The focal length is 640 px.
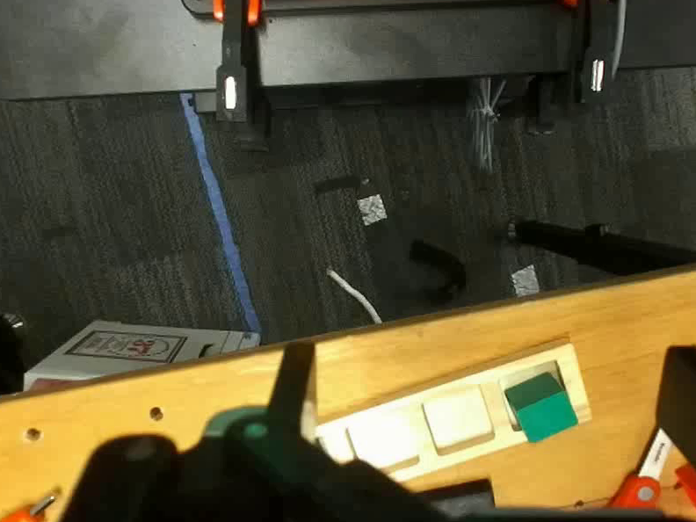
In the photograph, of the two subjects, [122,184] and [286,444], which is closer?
[286,444]

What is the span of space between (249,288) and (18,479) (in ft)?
3.008

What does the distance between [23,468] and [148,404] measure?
9.3cm

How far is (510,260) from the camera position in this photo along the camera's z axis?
1328 mm

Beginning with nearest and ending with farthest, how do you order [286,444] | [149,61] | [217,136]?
[286,444], [149,61], [217,136]

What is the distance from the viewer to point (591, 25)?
41.0 cm

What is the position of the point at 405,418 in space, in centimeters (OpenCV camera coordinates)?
(3.7, 10.1, 40.6)

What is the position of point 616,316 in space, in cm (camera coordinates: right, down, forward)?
(17.1, 3.6, 40.5)

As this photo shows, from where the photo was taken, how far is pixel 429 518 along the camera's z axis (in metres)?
0.085

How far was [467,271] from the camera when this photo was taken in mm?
1331

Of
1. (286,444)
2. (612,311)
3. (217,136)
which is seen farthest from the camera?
(217,136)

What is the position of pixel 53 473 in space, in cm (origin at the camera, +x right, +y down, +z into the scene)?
(-19.0, 13.7, 41.9)

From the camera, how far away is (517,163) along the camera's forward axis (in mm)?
1303

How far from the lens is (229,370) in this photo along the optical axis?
1.342 feet

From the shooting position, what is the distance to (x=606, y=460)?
1.373ft

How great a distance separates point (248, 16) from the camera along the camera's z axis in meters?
0.413

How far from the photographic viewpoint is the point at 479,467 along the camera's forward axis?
418 mm

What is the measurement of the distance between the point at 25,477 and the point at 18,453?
0.054 ft

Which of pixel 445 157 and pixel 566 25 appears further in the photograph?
pixel 445 157

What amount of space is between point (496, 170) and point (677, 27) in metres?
0.851

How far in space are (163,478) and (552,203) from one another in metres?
1.304

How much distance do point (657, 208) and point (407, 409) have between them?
111.6 cm

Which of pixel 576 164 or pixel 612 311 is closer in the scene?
pixel 612 311
